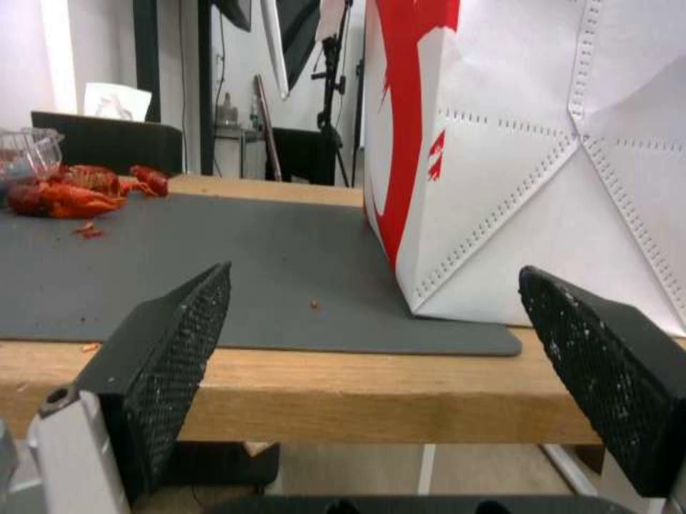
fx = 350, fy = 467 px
Input: Depth to the spot at pixel 582,191, please. A rough figure will do.
Output: 189 mm.
Input: Along the viewing direction, how far away is the spot at pixel 322,330? A rough figure will do.
Output: 168 mm.
Input: Would you say the spot at pixel 87,375 lies more than 30 mm from where the camera is? Answer yes or no.
Output: Yes.
Input: How far off is the spot at pixel 146,179 from whoever took this picture? A rough figure will do.
Output: 474 mm.
Input: What is the distance between the camera and the spot at pixel 569,203? A rough figure will do.
Output: 188 mm.
